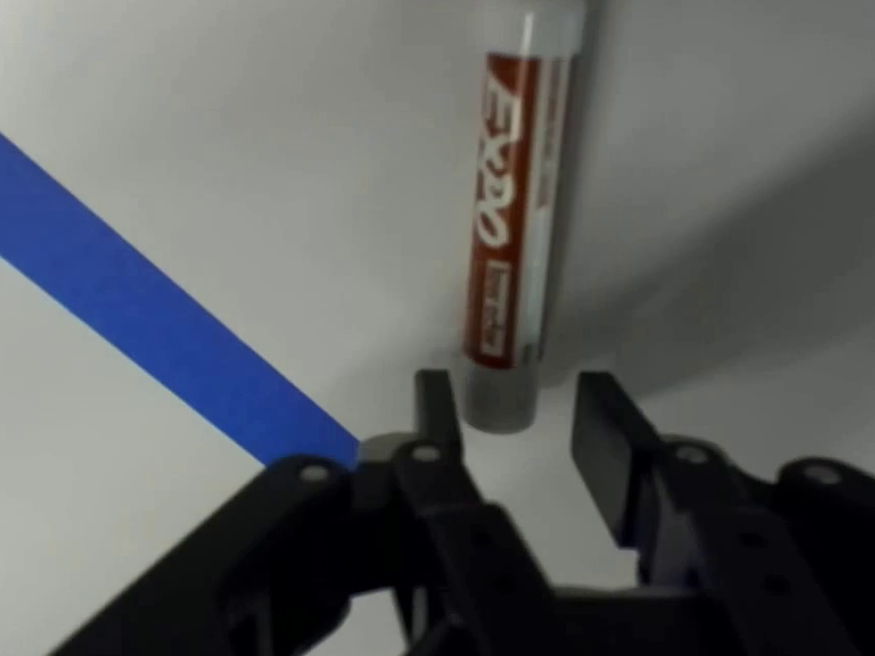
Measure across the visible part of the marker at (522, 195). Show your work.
Real span ≈ 1.7 cm
Endpoints: (475, 189), (557, 200)
Apparent span = sqrt((557 - 475)^2 + (200 - 189)^2) = 83 px
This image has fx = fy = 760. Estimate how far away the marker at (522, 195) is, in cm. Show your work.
Depth = focal length * real span / apparent span = 760 * 1.7 / 83 = 15.6 cm
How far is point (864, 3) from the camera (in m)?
0.143
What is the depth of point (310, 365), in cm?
18.3
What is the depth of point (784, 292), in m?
0.174
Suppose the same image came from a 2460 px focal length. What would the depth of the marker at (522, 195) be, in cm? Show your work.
Depth = focal length * real span / apparent span = 2460 * 1.7 / 83 = 50.4 cm
